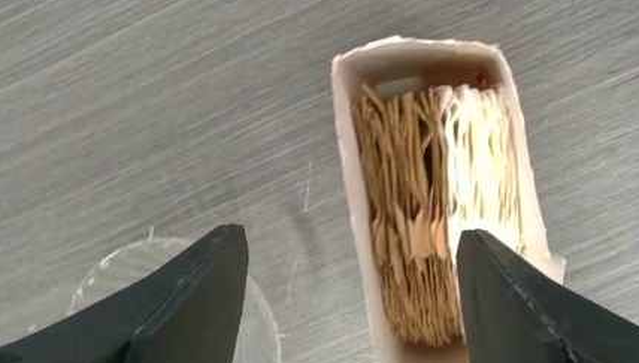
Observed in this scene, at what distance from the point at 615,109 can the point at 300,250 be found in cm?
17.6

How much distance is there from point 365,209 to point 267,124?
0.452ft

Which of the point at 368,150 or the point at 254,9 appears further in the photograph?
the point at 254,9

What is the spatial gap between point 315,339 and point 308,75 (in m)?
0.140

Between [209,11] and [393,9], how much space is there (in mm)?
97

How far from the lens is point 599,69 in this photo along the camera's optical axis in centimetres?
31.1

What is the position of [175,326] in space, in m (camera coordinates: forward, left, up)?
(0.097, 0.021, -0.021)

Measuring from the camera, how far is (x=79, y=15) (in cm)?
35.4

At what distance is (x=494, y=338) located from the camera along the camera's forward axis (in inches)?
4.32

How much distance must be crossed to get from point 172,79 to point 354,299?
15.1 centimetres

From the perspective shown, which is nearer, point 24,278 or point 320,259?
point 320,259

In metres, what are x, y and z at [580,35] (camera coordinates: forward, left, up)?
(0.311, -0.130, 0.073)

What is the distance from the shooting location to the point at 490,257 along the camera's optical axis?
0.120m

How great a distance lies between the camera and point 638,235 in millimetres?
315

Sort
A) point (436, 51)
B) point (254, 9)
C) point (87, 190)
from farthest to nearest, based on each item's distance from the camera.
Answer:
point (87, 190)
point (254, 9)
point (436, 51)

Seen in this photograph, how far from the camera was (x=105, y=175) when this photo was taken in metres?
0.360

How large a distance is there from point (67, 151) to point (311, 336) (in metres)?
0.167

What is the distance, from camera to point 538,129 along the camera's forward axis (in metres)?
0.319

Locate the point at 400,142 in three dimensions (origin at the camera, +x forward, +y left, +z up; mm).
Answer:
(212, -27, 13)

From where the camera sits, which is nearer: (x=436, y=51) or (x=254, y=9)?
(x=436, y=51)

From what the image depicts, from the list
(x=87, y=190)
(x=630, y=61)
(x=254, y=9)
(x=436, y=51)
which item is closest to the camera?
(x=436, y=51)

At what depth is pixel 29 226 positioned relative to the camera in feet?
1.213

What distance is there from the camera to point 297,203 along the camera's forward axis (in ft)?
1.125
